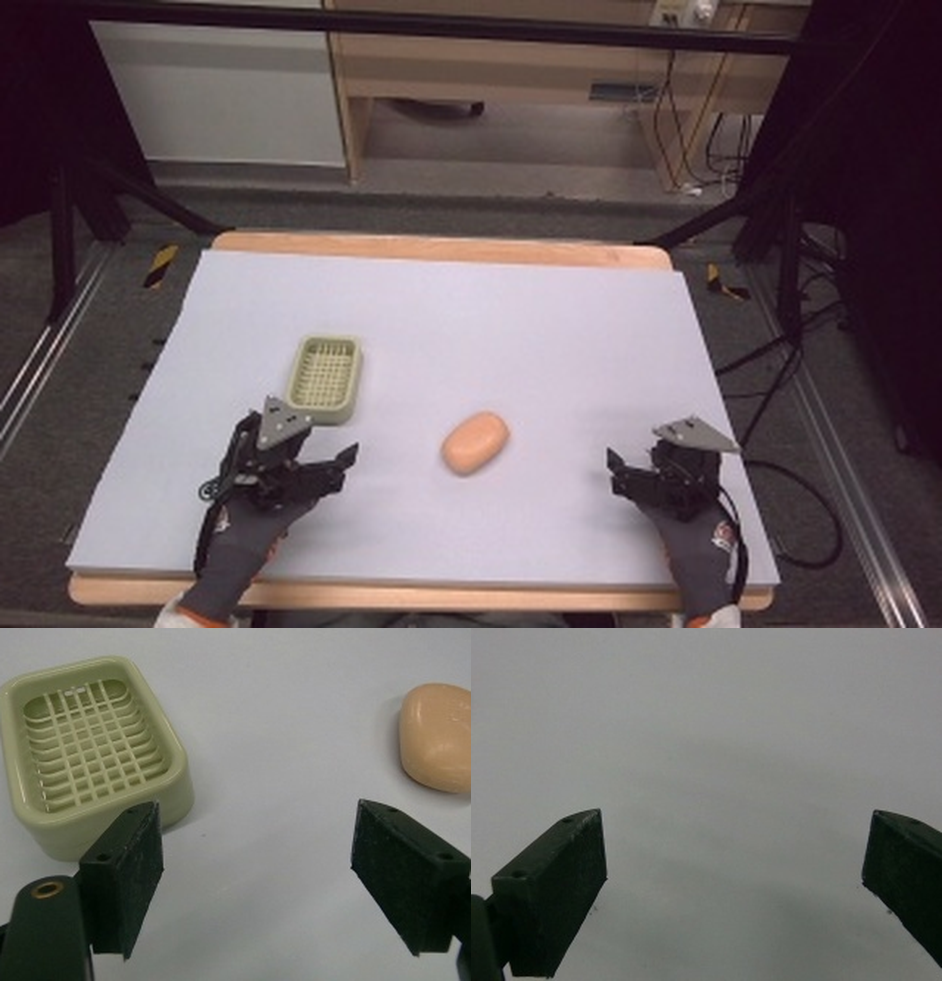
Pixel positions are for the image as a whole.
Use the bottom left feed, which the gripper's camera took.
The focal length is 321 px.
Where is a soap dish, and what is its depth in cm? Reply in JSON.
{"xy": [90, 753], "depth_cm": 17.8}
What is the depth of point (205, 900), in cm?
15.3
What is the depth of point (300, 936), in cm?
14.5
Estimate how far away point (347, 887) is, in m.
0.16
